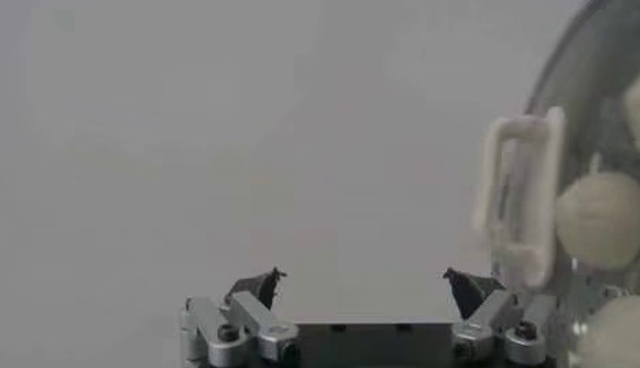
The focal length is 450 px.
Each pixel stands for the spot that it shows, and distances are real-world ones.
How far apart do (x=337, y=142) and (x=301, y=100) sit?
0.07 meters

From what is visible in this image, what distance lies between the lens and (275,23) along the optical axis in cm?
59.5

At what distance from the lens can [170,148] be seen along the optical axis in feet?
2.00

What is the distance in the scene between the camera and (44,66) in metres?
0.61

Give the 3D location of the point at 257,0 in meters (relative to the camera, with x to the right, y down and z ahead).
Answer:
(-0.082, -0.242, 0.592)

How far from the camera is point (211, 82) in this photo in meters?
0.60

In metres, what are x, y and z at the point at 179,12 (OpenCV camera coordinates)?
(-0.185, -0.226, 0.597)

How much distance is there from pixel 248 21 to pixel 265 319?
0.51 meters

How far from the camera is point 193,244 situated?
61.6 centimetres

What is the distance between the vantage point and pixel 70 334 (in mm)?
625

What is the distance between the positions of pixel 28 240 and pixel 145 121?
22.6 centimetres

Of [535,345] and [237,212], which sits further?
[237,212]

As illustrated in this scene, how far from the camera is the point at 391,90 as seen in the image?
60.0cm

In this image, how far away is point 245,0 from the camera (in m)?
0.59

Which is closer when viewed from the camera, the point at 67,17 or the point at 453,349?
the point at 453,349

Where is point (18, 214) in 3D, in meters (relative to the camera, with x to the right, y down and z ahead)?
(-0.404, 0.040, 0.618)

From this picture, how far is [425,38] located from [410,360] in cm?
52.2

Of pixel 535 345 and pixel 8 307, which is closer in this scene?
pixel 535 345

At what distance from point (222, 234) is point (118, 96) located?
230 mm

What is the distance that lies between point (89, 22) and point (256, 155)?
11.07 inches

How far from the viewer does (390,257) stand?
0.61 meters
